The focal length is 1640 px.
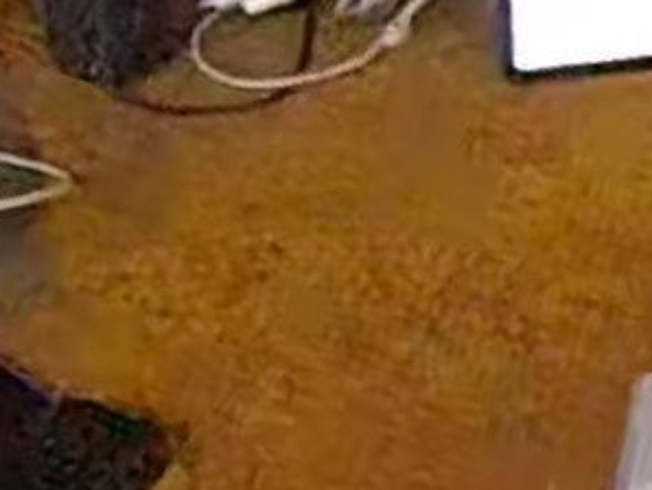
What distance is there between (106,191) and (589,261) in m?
0.236

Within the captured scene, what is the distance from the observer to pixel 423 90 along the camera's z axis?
88.2 cm

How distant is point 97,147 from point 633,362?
0.299 m

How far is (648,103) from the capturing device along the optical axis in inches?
34.36

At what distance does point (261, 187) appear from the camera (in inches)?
32.12

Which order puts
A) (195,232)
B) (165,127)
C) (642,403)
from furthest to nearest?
1. (165,127)
2. (195,232)
3. (642,403)

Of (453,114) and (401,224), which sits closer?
(401,224)

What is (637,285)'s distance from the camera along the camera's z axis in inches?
29.19

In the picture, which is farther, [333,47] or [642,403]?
[333,47]

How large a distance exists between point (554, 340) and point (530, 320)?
1.6 centimetres

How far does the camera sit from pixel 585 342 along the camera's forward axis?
2.343 feet

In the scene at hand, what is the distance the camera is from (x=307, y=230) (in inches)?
30.88

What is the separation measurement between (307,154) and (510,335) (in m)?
0.172

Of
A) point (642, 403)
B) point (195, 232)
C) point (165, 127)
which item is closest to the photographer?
point (642, 403)

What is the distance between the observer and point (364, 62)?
2.990ft

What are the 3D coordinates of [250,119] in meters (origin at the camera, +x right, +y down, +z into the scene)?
(-0.040, -0.067, 0.876)

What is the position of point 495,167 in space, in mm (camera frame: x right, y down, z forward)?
(85, -39, 819)

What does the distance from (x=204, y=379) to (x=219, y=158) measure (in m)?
0.178

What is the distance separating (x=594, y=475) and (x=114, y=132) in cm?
33.2

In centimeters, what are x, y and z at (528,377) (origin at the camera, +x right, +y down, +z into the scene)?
(8.5, 5.6, 69.6)

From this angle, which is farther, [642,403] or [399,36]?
[399,36]

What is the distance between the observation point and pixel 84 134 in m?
0.843

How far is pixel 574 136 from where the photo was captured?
84.2 cm
